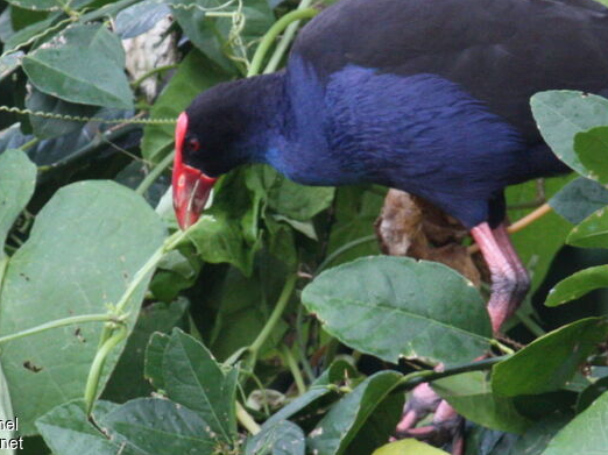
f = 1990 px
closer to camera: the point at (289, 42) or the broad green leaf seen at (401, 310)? The broad green leaf seen at (401, 310).
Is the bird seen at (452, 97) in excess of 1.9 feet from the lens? Yes.
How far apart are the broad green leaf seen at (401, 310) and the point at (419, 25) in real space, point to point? 0.9 feet.
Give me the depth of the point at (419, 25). 4.1 feet.
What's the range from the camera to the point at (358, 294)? 3.4 feet.
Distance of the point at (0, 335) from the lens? 3.8 feet.
